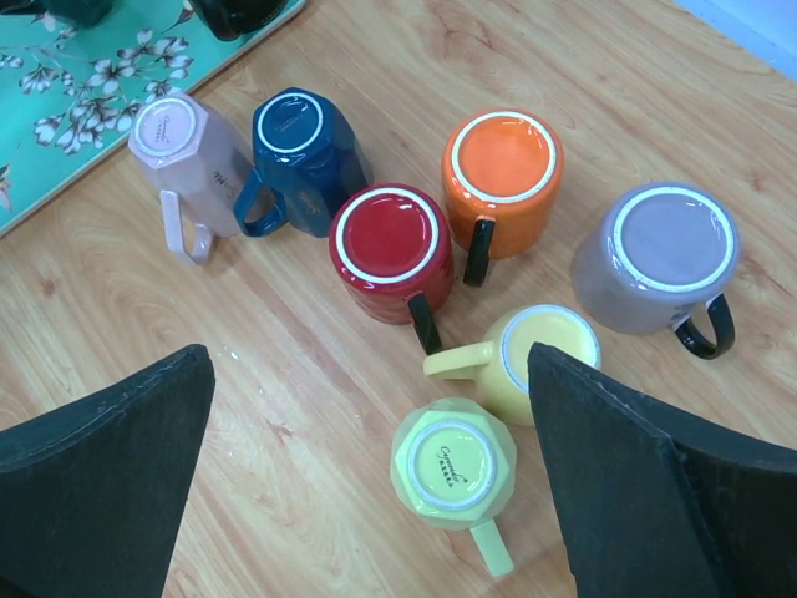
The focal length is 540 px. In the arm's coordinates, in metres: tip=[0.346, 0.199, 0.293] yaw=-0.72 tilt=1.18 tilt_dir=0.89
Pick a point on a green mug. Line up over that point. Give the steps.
Green mug: at (452, 445)
Where the gripper would land: (401, 416)
Error right in the image ~ 0.030 m
Error up in the image ~ -0.018 m
Image right, in the arm's axes = (cos(yaw), sin(yaw)) = (cos(-0.72), sin(-0.72)) = (0.752, -0.659)
Image up, in the arm's axes = (-sin(yaw), cos(yaw)) = (0.659, 0.752)
Move = error right * image right + error up * image up = 0.030 * (0.752, -0.659) + (-0.018) * (0.659, 0.752) = (0.011, -0.033) m
Target = tip + move = (0.346, 0.199) + (0.011, -0.033) = (0.357, 0.166) m
Length of the move = sqrt(0.011**2 + (-0.033)**2) = 0.035 m
Lined up before moving (within 0.02 m)? 0.035 >= 0.02, so no
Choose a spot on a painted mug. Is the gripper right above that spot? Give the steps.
Painted mug: at (503, 152)
Where the gripper would land: (401, 416)
Error right in the image ~ 0.075 m
Error up in the image ~ 0.176 m
Image right, in the arm's axes = (cos(yaw), sin(yaw)) = (cos(-0.72), sin(-0.72)) = (0.752, -0.659)
Image up, in the arm's axes = (-sin(yaw), cos(yaw)) = (0.659, 0.752)
Move = error right * image right + error up * image up = 0.075 * (0.752, -0.659) + 0.176 * (0.659, 0.752) = (0.172, 0.083) m
Target = tip + move = (0.346, 0.199) + (0.172, 0.083) = (0.518, 0.282) m
Length of the move = sqrt(0.172**2 + 0.083**2) = 0.191 m
Lined up (within 0.02 m)? 0.191 >= 0.02, so no
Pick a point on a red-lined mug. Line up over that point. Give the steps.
Red-lined mug: at (390, 239)
Where the gripper would land: (401, 416)
Error right in the image ~ -0.004 m
Error up in the image ~ 0.117 m
Image right, in the arm's axes = (cos(yaw), sin(yaw)) = (cos(-0.72), sin(-0.72)) = (0.752, -0.659)
Image up, in the arm's axes = (-sin(yaw), cos(yaw)) = (0.659, 0.752)
Move = error right * image right + error up * image up = -0.004 * (0.752, -0.659) + 0.117 * (0.659, 0.752) = (0.074, 0.091) m
Target = tip + move = (0.346, 0.199) + (0.074, 0.091) = (0.420, 0.290) m
Length of the move = sqrt(0.074**2 + 0.091**2) = 0.117 m
Lined up before moving (within 0.02 m)? 0.117 >= 0.02, so no
